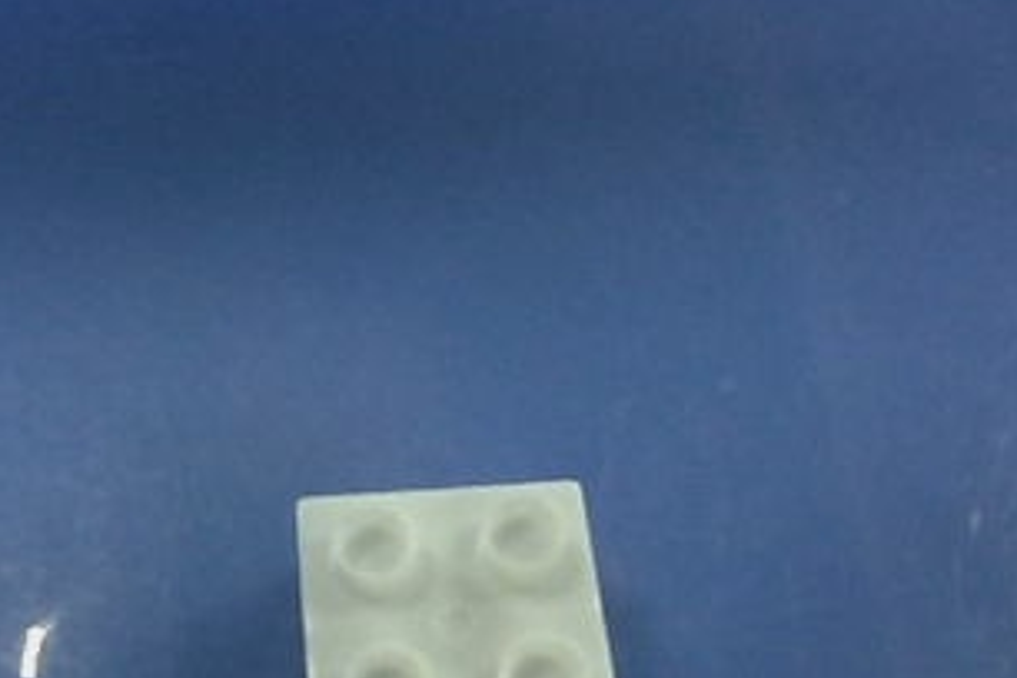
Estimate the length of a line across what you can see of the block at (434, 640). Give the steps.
True size ~ 3.1 cm
Edges: (307, 649), (602, 630)
Size in pixels = sqrt((602 - 307)**2 + (649 - 630)**2) = 296 px
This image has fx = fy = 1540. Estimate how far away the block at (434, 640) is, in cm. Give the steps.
Depth = focal length * true size / size in pixels = 1540 * 3.1 / 296 = 16.1 cm
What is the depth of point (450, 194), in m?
0.217
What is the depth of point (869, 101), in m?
0.228
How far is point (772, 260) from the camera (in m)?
0.212
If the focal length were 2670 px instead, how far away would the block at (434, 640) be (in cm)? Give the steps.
Depth = focal length * true size / size in pixels = 2670 * 3.1 / 296 = 28.0 cm
